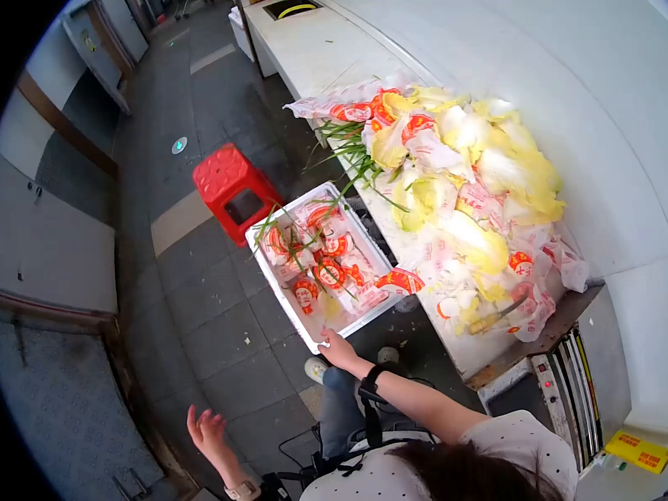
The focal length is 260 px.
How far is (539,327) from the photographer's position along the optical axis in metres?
0.467

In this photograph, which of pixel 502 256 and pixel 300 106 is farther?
pixel 300 106

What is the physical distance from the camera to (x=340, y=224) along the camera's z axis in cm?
114.9

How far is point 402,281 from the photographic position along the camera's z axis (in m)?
0.595

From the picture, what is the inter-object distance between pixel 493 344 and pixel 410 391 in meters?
0.307

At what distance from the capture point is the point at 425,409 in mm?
338

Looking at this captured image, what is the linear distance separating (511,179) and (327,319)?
1012 mm

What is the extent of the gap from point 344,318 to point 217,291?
2.675 ft

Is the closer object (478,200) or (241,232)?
(478,200)

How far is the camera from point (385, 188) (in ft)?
2.114

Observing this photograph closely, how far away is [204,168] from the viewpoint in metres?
1.139

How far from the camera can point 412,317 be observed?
1317 millimetres

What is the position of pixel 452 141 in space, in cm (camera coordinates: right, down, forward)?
(25.6, -24.7, 49.1)

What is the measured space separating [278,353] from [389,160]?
1179 millimetres

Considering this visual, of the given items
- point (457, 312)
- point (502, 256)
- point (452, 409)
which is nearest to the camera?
point (452, 409)

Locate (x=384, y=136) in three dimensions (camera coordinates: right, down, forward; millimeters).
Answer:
(125, -303, 624)

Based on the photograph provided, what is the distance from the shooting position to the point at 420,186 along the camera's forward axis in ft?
1.852

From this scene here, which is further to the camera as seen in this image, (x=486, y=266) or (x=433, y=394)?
(x=486, y=266)

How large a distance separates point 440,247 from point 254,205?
114.6 cm

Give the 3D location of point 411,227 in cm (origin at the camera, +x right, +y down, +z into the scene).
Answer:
(19.0, -5.8, 61.0)

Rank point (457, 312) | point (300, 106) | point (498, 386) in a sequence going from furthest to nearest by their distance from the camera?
point (300, 106)
point (457, 312)
point (498, 386)

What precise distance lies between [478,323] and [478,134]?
45.1cm

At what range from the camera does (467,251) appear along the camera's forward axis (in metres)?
0.537
